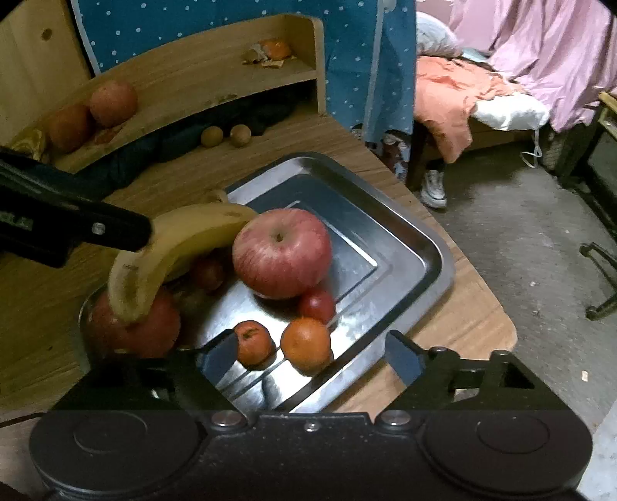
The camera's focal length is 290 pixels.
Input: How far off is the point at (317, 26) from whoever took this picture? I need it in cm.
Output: 25.3 centimeters
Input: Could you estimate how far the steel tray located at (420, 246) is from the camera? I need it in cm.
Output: 22.7 centimeters
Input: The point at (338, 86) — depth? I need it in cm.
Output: 42.1 centimeters
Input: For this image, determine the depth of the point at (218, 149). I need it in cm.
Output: 32.8 centimeters
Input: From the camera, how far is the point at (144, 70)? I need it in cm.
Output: 27.9 centimeters
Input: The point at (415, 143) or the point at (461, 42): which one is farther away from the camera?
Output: the point at (461, 42)
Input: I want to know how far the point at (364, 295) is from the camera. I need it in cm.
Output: 21.4 centimeters
